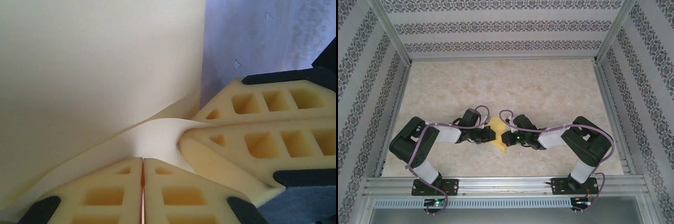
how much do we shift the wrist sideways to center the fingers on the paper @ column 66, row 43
left by 2.0 centimetres

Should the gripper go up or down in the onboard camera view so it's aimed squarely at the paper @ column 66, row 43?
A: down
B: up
B

